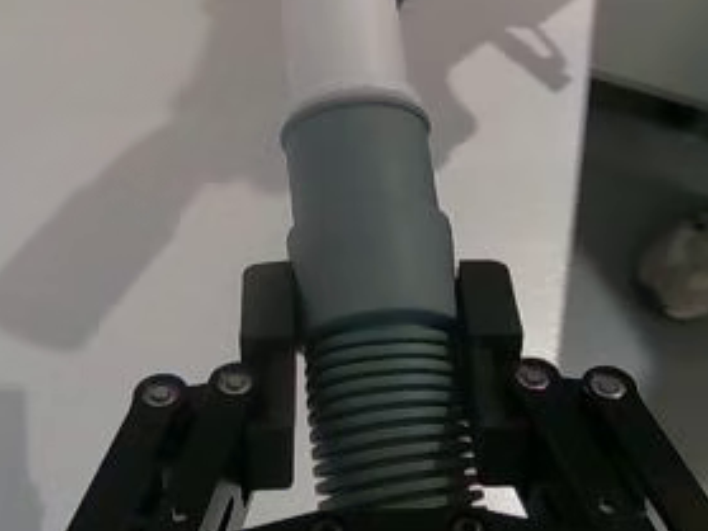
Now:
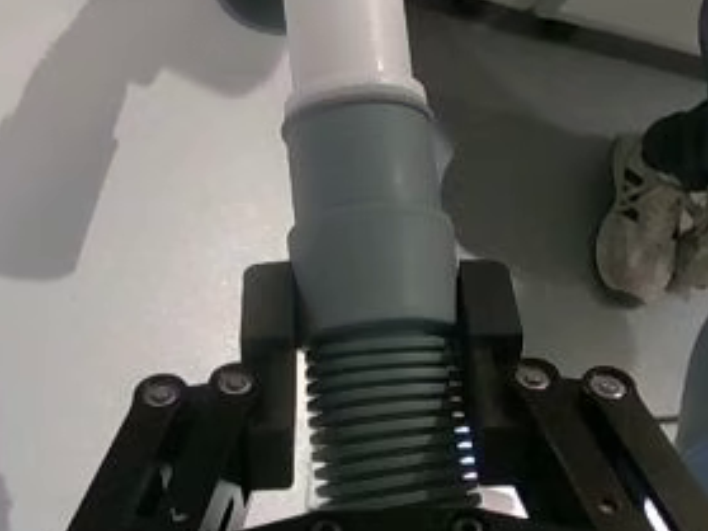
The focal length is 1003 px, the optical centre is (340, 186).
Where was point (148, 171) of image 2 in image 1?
hidden
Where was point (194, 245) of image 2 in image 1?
hidden
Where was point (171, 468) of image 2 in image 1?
on the gripper
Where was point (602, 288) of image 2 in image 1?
out of view
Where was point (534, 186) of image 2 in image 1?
out of view
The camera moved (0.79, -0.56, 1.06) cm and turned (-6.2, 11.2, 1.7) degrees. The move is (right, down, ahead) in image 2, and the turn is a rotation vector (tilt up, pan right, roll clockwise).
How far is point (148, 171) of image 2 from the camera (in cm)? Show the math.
Same point in image 1: hidden, so can't triangulate
Depth by eye ≈ 29.4 cm
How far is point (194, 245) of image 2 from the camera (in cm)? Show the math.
Same point in image 1: hidden, so can't triangulate
Depth by eye ≈ 29.1 cm
